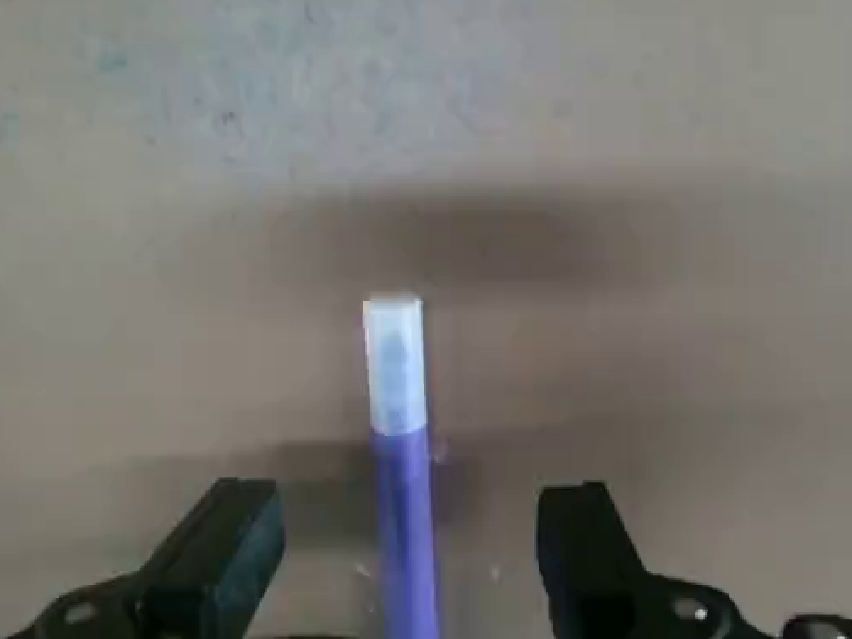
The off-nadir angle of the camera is 14°.
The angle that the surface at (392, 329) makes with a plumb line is 80°.
